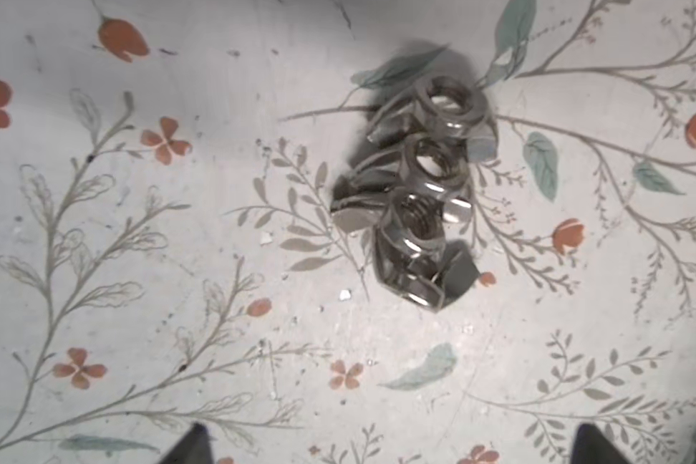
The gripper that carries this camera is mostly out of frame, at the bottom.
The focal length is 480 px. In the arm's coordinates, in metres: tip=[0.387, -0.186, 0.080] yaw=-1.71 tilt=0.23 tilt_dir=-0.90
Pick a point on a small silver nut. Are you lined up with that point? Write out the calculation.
Small silver nut: at (411, 221)
Going straight down, the gripper lands at: (352, 283)
Error right in the picture ~ 0.017 m
Error up in the picture ~ 0.025 m
Picture right, in the arm's axes = (cos(yaw), sin(yaw)) = (cos(-1.71), sin(-1.71)) = (-0.139, -0.990)
Picture up, in the arm's axes = (-sin(yaw), cos(yaw)) = (0.990, -0.139)
Move = error right * picture right + error up * picture up = 0.017 * (-0.139, -0.990) + 0.025 * (0.990, -0.139) = (0.022, -0.020) m
Goal = tip + move = (0.387, -0.186) + (0.022, -0.020) = (0.409, -0.206) m
Length of the move = sqrt(0.022**2 + (-0.020)**2) = 0.030 m
Lined up (within 0.02 m)? 0.030 >= 0.02, so no
